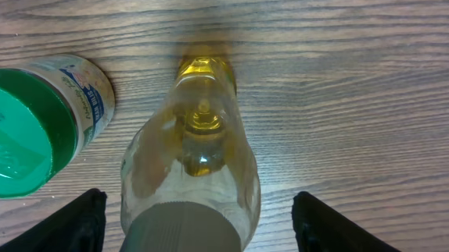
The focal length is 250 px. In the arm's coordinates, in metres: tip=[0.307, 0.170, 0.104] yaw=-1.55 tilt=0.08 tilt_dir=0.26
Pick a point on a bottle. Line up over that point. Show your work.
Bottle: pixel (192, 193)
Where the gripper would land: (208, 105)
Gap right in the image ≈ -0.003 m
Gap up in the image ≈ 0.022 m, ignoring height (the point only appears below the landing spot because of the viewpoint)
Image right, in the arm's axes = (cos(yaw), sin(yaw)) = (cos(-1.55), sin(-1.55)) = (0.021, -1.000)
Image up, in the arm's axes = (-sin(yaw), cos(yaw)) = (1.000, 0.021)
Move = gap right × image right + gap up × image up = -0.003 × (0.021, -1.000) + 0.022 × (1.000, 0.021) = (0.022, 0.003) m
Target = tip + move = (0.307, 0.170) + (0.022, 0.003) = (0.329, 0.173) m
Length of the move = √(0.022² + 0.003²) = 0.022 m
Lined up before the move (within 0.02 m)? 0.022 ≥ 0.02, so no
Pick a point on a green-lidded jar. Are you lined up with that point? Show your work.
Green-lidded jar: pixel (36, 107)
Where the gripper would land: (208, 105)
Gap right in the image ≈ -0.084 m
Gap up in the image ≈ 0.024 m
Image right, in the arm's axes = (cos(yaw), sin(yaw)) = (cos(-1.55), sin(-1.55)) = (0.021, -1.000)
Image up, in the arm's axes = (-sin(yaw), cos(yaw)) = (1.000, 0.021)
Move = gap right × image right + gap up × image up = -0.084 × (0.021, -1.000) + 0.024 × (1.000, 0.021) = (0.022, 0.085) m
Target = tip + move = (0.307, 0.170) + (0.022, 0.085) = (0.329, 0.255) m
Length of the move = √(0.022² + 0.085²) = 0.088 m
Lined up (within 0.02 m)? 0.088 ≥ 0.02, so no
